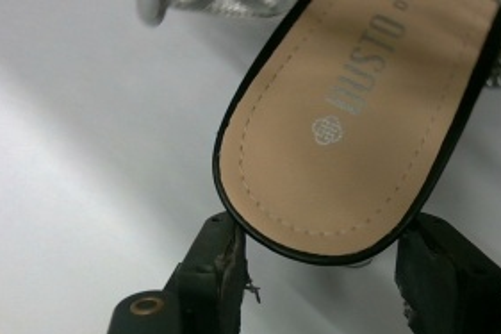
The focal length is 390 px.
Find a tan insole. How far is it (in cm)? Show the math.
Location: (343, 116)
Edge pixels: (266, 63), (438, 149)
Size in the image = sqrt((438 - 266)**2 + (149 - 63)**2) = 192 px
Physical size ~ 4.1 cm
Distance from the camera = focal length * physical size / size in the image = 390 * 4.1 / 192 = 8.3 cm
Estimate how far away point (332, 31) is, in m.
0.085
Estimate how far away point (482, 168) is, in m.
0.138
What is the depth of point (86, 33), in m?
0.159
